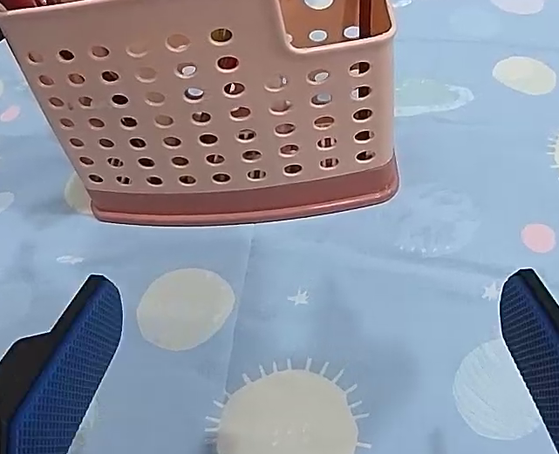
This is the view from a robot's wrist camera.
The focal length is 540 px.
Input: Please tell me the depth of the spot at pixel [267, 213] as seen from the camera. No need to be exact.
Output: 301 millimeters
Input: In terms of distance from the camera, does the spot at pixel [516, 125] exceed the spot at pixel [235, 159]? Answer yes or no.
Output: yes
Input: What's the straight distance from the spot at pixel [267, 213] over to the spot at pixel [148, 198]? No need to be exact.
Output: 68 millimeters
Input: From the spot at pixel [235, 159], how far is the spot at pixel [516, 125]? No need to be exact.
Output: 182 millimeters
